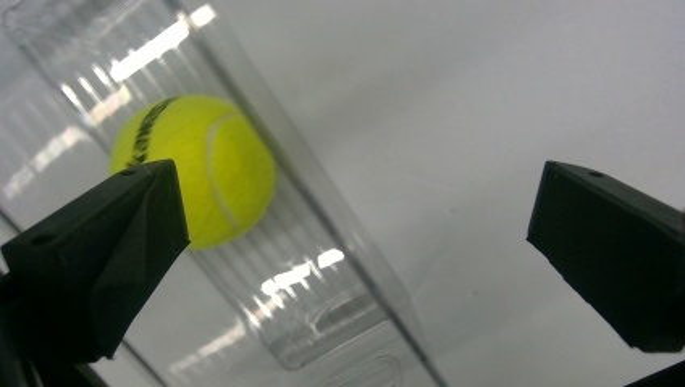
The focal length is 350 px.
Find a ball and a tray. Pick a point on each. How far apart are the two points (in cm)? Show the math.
Ball: at (197, 170), depth ≈ 13.1 cm
Tray: at (323, 315), depth ≈ 21.5 cm
Gap in the image plane ≈ 9.4 cm
Depth gap = 21.5 - 13.1 = 8.4 cm
Distance = √(gap in the image plane² + depth gap²) = √(9.4² + 8.4²) = 12.6 cm
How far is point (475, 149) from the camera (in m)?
0.190
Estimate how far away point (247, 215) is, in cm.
14.8
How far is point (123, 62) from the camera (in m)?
0.178
